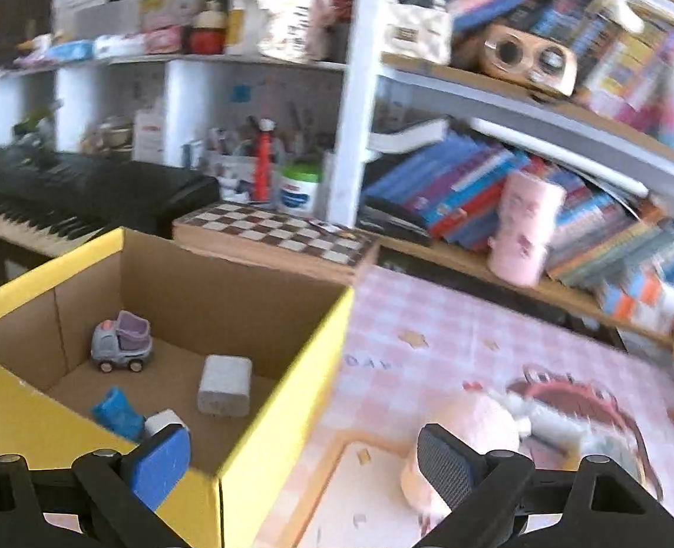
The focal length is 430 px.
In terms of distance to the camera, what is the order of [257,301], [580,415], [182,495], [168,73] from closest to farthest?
[182,495] < [257,301] < [580,415] < [168,73]

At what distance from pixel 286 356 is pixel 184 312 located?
10.7 cm

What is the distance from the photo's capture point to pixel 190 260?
375mm

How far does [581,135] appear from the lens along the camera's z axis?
0.663m

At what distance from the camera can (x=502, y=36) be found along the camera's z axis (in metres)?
0.539

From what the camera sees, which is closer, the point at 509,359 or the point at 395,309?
the point at 509,359

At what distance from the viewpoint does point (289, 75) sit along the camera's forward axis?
0.938m

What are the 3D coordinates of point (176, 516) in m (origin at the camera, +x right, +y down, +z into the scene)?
(-0.076, 0.115, 0.177)

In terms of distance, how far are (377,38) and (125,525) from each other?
26.06 inches

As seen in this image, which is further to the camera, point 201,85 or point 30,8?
point 30,8

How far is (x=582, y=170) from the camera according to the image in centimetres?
61.7

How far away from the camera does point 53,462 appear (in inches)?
7.91

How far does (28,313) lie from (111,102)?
1.019 m

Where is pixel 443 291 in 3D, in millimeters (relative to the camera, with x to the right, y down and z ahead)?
(161, 24, 656)

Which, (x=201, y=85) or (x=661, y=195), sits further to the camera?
(x=201, y=85)

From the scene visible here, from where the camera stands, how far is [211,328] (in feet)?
1.295

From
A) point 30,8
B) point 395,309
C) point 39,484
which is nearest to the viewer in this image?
point 39,484

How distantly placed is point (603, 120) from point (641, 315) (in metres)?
0.312

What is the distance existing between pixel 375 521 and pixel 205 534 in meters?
0.145

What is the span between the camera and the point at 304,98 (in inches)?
36.64

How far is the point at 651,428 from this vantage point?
0.421m

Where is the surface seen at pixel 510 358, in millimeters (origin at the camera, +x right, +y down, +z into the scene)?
(219, 100, 515)

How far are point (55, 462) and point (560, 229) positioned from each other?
2.376ft
